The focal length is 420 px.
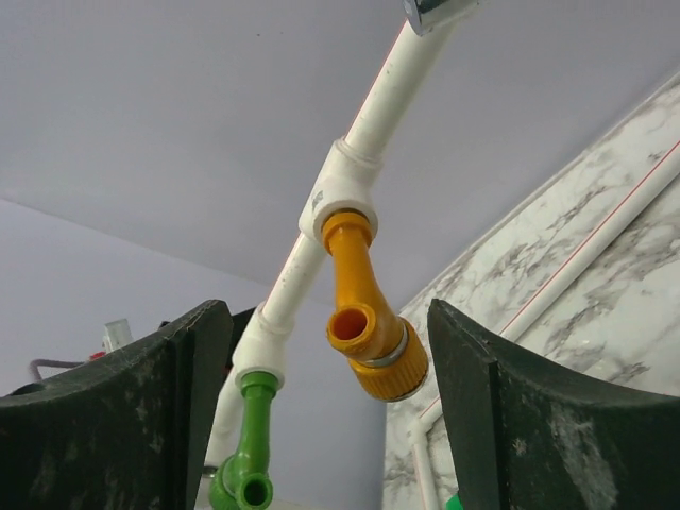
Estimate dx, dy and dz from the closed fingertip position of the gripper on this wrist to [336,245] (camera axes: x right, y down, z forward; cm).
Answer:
(0.2, -2.6, 6.4)

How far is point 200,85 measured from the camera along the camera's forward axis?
1.974 feet

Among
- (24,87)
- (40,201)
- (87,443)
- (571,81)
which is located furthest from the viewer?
(40,201)

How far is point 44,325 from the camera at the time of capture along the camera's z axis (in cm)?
74.4

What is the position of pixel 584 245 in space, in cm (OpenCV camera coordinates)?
(30.6, -1.5, 52.4)

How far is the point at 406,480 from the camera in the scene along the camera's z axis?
0.730 meters

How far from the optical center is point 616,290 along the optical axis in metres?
0.485

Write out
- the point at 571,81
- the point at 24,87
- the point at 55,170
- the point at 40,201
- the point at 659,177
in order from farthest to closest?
the point at 40,201, the point at 55,170, the point at 24,87, the point at 571,81, the point at 659,177

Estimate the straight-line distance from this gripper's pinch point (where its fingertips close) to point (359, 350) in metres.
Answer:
0.026

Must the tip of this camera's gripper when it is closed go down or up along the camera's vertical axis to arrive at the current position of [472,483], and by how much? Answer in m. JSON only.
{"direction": "down", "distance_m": 0.035}

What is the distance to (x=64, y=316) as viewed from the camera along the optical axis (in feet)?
2.517

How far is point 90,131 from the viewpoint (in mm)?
685

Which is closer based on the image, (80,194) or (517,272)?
(517,272)

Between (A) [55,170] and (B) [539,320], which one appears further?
(A) [55,170]

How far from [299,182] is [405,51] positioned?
0.532 metres

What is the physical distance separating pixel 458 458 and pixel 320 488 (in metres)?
0.789

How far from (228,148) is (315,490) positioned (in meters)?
0.646

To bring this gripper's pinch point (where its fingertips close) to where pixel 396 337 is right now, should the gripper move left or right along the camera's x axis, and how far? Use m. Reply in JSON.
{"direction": "right", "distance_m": 0.029}

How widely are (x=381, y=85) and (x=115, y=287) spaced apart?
31.41 inches

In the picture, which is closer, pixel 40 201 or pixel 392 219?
pixel 392 219

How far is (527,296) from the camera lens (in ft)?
2.032

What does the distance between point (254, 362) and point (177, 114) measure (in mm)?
493

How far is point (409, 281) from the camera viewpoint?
92.7 centimetres

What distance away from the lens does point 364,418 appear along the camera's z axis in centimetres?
91.3

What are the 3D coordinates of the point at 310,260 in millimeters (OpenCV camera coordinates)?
(-22, 2, 283)

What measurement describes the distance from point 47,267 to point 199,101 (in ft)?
1.559

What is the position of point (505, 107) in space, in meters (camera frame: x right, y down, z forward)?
(0.228, -0.212, 0.583)
